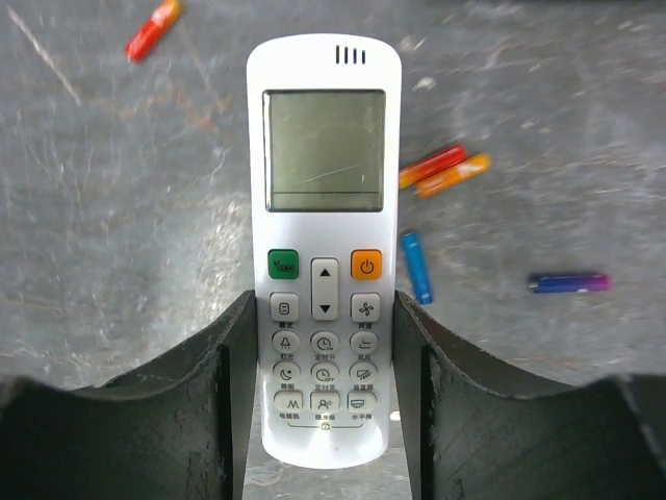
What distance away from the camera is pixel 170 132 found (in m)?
0.25

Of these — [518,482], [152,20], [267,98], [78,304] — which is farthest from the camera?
[78,304]

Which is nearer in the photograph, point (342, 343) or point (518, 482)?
point (518, 482)

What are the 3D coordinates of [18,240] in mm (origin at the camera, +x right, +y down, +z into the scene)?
(-198, -7, 255)

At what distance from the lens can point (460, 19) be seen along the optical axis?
0.770ft

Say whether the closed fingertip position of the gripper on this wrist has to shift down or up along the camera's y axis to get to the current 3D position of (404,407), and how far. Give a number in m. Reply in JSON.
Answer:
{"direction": "down", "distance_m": 0.027}

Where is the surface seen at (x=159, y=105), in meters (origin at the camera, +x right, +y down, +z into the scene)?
(-0.104, -0.088, 0.245)

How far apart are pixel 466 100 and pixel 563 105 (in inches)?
2.23

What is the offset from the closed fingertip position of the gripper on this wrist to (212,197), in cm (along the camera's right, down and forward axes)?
(-7.0, -5.1, 9.9)

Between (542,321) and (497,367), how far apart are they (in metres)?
0.19

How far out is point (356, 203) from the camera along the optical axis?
0.13 m

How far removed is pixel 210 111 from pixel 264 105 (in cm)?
14.0

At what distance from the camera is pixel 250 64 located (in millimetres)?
121

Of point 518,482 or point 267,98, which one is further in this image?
point 267,98

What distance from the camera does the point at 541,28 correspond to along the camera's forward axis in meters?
0.23

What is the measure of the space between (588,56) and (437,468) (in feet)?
0.83

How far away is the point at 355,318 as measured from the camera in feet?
0.43

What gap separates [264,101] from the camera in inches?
4.77

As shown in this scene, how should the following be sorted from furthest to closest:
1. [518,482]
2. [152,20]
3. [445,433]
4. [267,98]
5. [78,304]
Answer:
[78,304] → [152,20] → [267,98] → [445,433] → [518,482]

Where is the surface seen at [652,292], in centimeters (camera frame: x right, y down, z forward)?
(19.4, 2.5, 24.2)

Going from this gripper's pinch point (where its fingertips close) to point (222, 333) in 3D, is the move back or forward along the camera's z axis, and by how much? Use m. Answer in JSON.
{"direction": "back", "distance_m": 0.046}

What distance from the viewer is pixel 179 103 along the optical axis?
0.24m

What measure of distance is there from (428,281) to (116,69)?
227 mm

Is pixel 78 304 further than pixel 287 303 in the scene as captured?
Yes

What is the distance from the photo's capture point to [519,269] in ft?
0.80

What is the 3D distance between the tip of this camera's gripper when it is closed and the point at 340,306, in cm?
1.7

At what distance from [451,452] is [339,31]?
23.4cm
